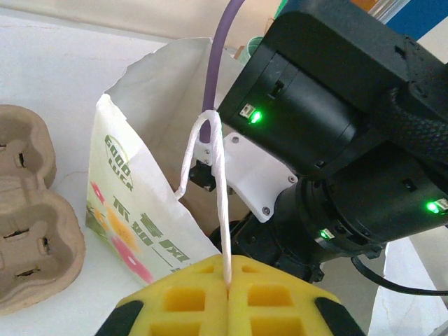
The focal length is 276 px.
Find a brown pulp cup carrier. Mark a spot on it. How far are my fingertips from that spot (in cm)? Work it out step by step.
Where the fingertips would meet: at (229, 270), depth ≈ 9.4 cm
Brown pulp cup carrier: at (24, 211), depth ≈ 27.7 cm
Forward = object depth - fingertip depth = 27.7 - 9.4 = 18.3 cm
Right of the fingertips ≈ -20.4 cm
Down from the fingertips ≈ 0.9 cm
Straight-line distance = √(forward² + right² + down²) = √(18.3² + (-20.4)² + 0.9²) = 27.4 cm
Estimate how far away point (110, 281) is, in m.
0.34
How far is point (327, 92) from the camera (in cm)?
10.8
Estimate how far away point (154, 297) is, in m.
0.07
